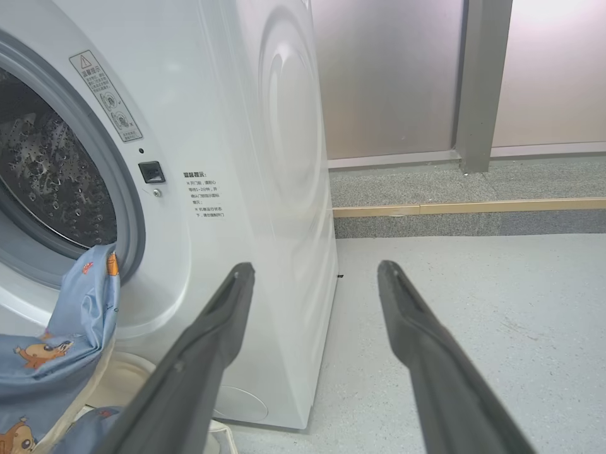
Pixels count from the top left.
Along the camera's viewing axis, the surface at x=331, y=264 is 0.763 meters out.
Comparing how far the surface at x=142, y=121 and the surface at x=356, y=72 are from the camera, the farther is the surface at x=356, y=72.
Between the surface at x=463, y=337 and the surface at x=548, y=49, the distance is 0.963 meters.
From the viewpoint of this photo, the surface at x=1, y=353 is 0.300 meters away.
Of the surface at x=392, y=65 and the surface at x=463, y=337, nearest the camera position is the surface at x=463, y=337.
